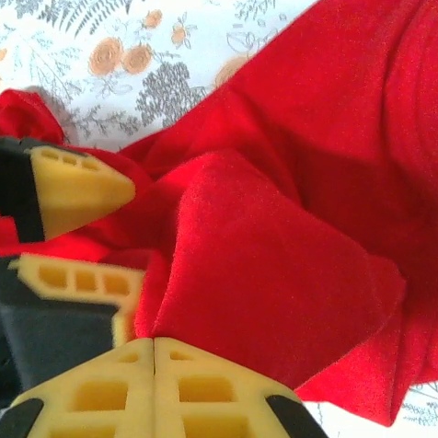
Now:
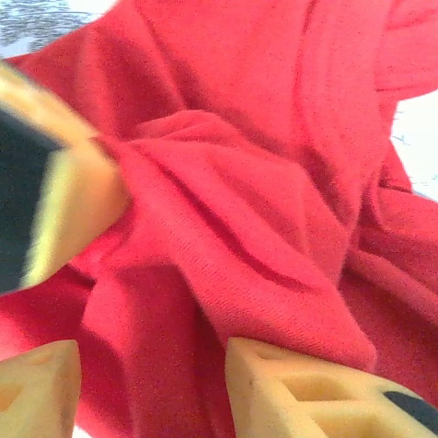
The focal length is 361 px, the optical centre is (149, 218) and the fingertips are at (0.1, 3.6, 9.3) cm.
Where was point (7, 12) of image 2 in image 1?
[143, 100]
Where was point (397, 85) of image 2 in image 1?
out of view
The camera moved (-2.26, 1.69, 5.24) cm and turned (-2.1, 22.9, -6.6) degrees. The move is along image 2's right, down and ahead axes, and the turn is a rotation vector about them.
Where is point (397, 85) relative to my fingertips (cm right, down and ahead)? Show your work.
In image 1: out of view, so can't triangulate
Estimated depth: about 16.3 cm
Right of the camera: about 11.4 cm
Down from the camera: about -6.1 cm
Offset = (right, down, depth) - fingertips = (11.4, -6.1, 16.3) - (0.1, 3.6, 9.3) = (11.3, -9.7, 7.0) cm
Between the fingers? no
